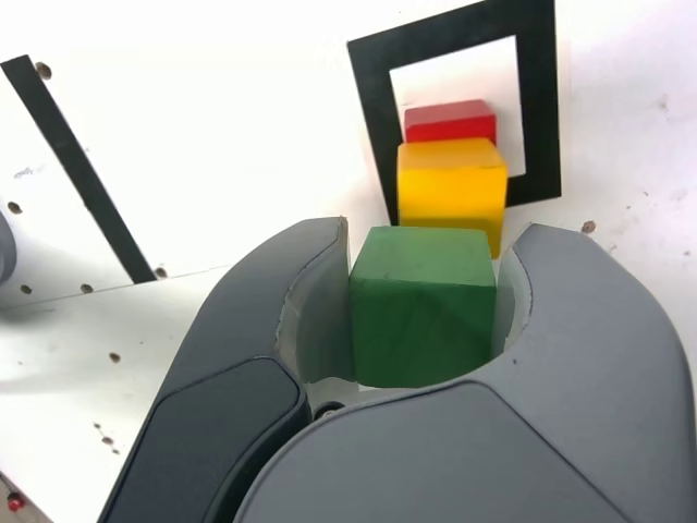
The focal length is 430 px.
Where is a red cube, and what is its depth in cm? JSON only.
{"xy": [449, 120], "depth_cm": 19.1}
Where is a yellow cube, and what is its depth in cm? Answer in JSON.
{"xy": [451, 193], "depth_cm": 16.1}
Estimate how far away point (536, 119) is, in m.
0.220
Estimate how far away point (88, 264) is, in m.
0.300
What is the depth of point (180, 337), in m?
0.326
